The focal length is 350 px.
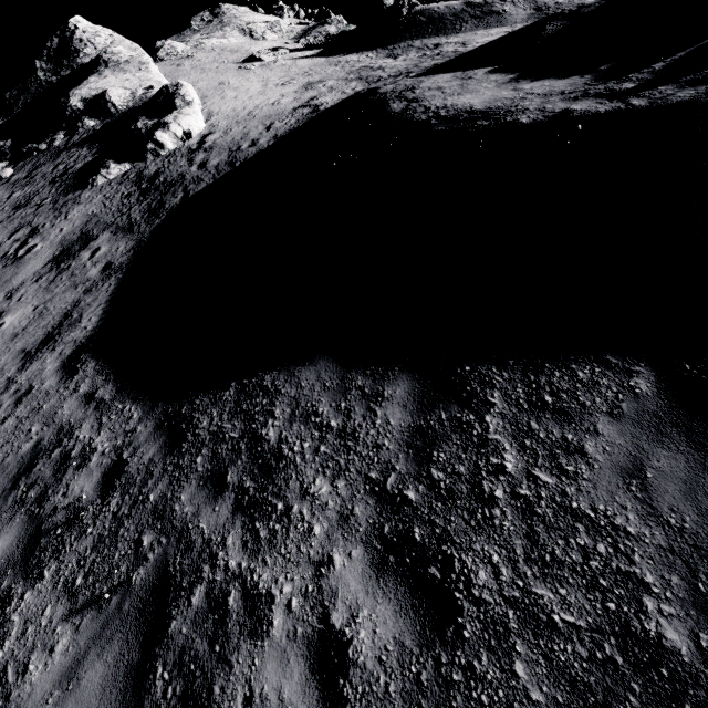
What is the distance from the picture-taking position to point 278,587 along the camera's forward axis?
3.51 meters

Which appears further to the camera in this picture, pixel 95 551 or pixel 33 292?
pixel 33 292

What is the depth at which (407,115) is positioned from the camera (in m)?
9.21

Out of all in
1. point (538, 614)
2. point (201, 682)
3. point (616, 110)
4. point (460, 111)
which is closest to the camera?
point (538, 614)

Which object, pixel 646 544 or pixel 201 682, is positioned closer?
pixel 646 544

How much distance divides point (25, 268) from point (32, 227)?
4902 mm

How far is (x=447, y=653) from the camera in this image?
2.87 meters

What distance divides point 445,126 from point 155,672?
32.2 feet

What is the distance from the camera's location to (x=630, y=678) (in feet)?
8.18

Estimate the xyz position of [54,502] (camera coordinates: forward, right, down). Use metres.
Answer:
(5.15, -4.35, 2.16)

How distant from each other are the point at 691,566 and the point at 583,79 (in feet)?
30.4

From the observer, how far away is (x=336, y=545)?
11.8 ft

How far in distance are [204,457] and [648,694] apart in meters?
4.82

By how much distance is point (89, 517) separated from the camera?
4812 mm

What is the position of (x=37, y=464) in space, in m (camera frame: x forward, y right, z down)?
(5.82, -5.21, 1.81)

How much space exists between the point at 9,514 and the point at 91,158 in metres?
24.6

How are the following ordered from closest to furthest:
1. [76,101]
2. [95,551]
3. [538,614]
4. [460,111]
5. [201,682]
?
[538,614] < [201,682] < [95,551] < [460,111] < [76,101]

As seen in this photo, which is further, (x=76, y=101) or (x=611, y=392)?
(x=76, y=101)

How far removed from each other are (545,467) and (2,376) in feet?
36.7

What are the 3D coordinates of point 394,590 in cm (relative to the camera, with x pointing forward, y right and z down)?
(324, 37, 216)

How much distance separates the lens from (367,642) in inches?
120

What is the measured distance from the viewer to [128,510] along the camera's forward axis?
470 centimetres

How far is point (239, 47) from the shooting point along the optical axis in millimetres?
41281
